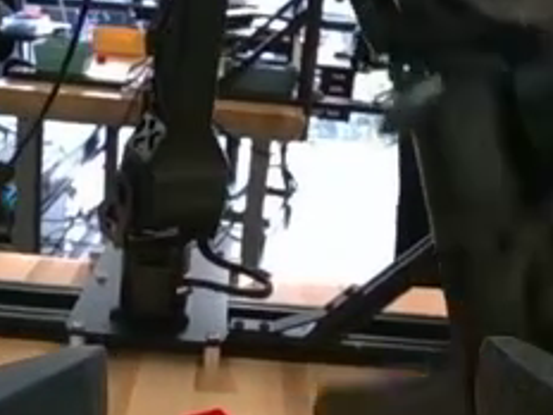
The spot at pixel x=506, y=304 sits 11.7 in from the camera.
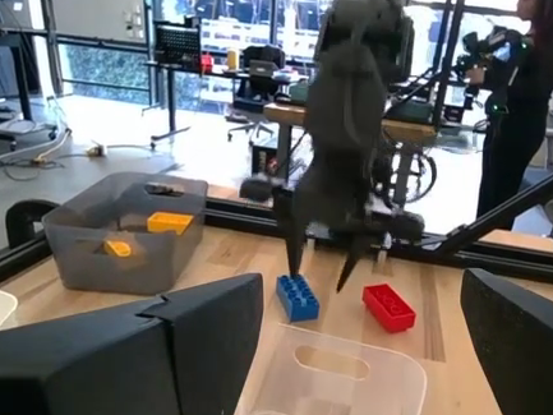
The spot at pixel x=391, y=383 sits 12.5 in from the camera.
